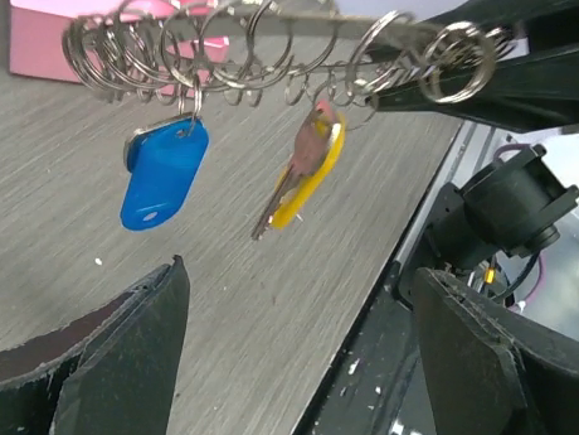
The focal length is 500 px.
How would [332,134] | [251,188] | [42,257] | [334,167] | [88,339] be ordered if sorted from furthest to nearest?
[334,167], [251,188], [42,257], [332,134], [88,339]

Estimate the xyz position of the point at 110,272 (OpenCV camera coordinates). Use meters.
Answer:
(-0.130, 0.040, 0.365)

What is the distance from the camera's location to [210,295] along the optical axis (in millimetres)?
390

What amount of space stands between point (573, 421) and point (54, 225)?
0.367 m

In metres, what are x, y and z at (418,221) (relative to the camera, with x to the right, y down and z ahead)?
(0.143, 0.004, 0.543)

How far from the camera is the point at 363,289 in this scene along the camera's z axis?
46.2 centimetres

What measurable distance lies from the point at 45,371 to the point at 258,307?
1.087 ft

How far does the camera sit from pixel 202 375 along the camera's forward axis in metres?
0.355

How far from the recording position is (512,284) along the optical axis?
0.545 metres

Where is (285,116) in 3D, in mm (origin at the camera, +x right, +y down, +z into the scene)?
(-4, -109, 539)

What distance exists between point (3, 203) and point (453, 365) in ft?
1.128

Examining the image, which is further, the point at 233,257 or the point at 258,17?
the point at 233,257

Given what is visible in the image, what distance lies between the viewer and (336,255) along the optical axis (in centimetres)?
46.9

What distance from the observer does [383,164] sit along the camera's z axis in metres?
0.573

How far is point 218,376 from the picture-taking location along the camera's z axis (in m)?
0.359

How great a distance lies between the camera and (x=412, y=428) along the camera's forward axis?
1.322 feet

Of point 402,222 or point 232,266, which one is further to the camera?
point 402,222

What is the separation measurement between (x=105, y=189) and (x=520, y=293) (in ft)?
1.503

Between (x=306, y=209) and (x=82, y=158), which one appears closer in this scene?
(x=82, y=158)

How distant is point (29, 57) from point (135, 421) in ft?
1.258

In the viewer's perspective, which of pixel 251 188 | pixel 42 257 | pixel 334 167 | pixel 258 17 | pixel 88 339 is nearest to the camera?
pixel 88 339

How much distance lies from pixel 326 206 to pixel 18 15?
300 millimetres

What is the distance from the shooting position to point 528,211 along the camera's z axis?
41.2cm
